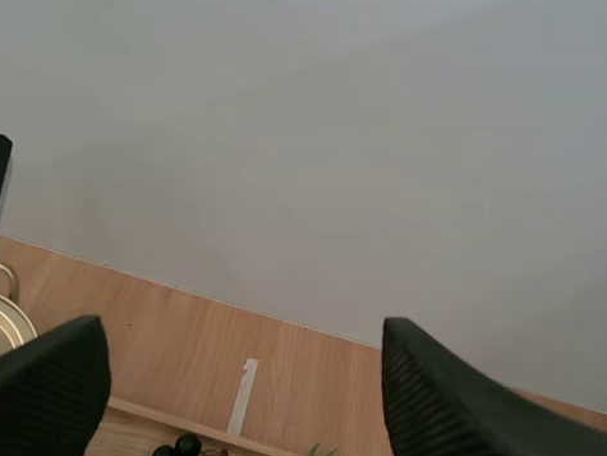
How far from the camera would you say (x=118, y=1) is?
35.1 centimetres

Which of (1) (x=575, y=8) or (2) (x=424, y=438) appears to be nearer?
(2) (x=424, y=438)

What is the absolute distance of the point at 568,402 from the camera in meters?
0.582

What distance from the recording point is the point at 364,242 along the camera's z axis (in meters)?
0.468

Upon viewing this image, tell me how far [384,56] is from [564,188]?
0.605 ft

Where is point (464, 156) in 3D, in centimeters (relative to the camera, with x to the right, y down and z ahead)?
(12.8, -5.7, 39.2)

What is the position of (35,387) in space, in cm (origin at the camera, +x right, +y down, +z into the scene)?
(-4.7, 2.8, 8.7)

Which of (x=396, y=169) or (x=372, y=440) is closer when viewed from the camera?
(x=396, y=169)

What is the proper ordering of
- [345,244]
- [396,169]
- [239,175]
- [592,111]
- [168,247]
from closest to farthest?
1. [592,111]
2. [396,169]
3. [239,175]
4. [345,244]
5. [168,247]

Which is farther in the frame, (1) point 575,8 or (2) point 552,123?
(2) point 552,123

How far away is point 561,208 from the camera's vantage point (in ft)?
1.346

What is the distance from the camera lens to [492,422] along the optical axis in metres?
0.069

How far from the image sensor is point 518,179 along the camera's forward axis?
39.9 centimetres

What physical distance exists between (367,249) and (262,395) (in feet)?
0.578

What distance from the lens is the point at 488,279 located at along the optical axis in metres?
0.475

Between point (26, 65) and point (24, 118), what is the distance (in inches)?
2.15

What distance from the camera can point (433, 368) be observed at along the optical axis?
0.087 metres

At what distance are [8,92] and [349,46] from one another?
0.297 metres

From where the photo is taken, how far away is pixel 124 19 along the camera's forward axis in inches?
14.15

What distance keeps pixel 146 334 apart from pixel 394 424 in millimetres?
446

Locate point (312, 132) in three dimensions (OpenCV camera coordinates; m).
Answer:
(0.007, -0.078, 0.399)

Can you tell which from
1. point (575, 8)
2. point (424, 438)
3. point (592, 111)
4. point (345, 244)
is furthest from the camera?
point (345, 244)

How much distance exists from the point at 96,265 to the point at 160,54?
27.7 centimetres
